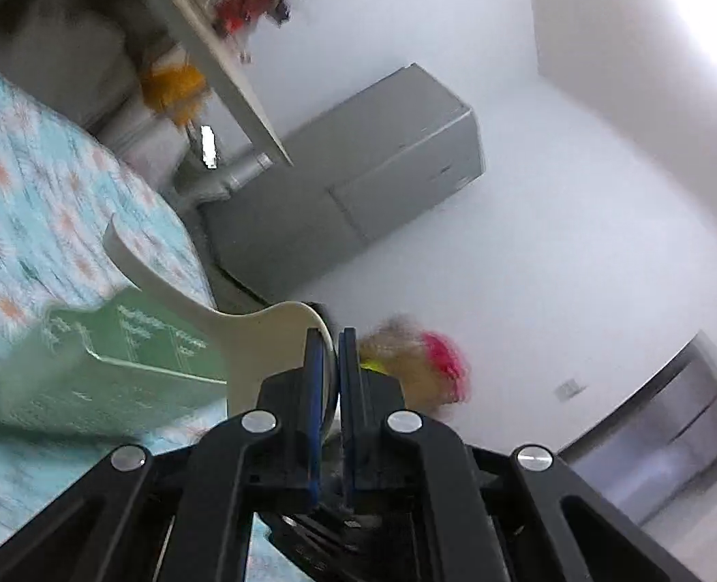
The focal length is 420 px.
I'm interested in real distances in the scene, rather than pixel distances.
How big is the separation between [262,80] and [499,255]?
68.42 inches

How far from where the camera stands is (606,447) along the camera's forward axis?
81.15 inches

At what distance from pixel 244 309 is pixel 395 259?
985mm

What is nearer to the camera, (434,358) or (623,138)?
(434,358)

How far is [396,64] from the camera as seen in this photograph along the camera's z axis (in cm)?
234.3

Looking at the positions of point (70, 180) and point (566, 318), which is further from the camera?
point (566, 318)

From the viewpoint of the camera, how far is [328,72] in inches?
86.81

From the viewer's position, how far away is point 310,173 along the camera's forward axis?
2211mm

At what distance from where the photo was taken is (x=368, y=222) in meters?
2.407

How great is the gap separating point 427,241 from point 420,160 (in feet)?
1.988

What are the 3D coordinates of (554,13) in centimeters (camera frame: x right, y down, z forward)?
(146.0, -191.4, 227.6)

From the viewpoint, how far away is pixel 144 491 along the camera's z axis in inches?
2.39

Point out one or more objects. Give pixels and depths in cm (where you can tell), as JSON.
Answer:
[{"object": "grey cabinet", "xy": [384, 174], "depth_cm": 213.5}, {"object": "cream rice spoon", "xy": [261, 344]}]

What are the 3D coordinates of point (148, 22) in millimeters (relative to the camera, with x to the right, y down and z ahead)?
(-870, -1097, 1319)

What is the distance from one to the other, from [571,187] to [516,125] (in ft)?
2.146

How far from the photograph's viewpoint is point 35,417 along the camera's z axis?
0.727 feet

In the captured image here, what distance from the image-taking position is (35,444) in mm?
228

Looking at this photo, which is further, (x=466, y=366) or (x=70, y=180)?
(x=466, y=366)
